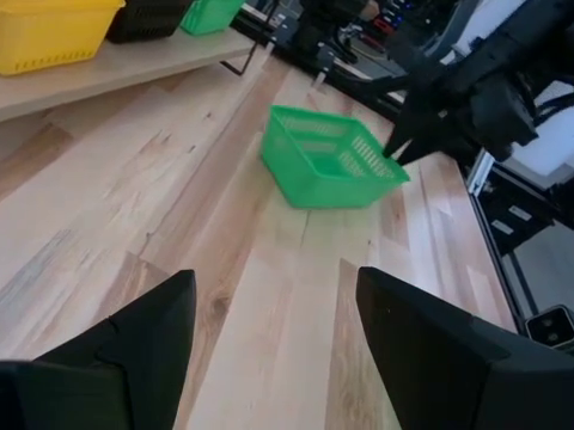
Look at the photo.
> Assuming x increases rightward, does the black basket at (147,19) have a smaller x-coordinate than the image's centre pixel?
yes
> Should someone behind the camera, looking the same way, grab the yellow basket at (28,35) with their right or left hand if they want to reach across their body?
right
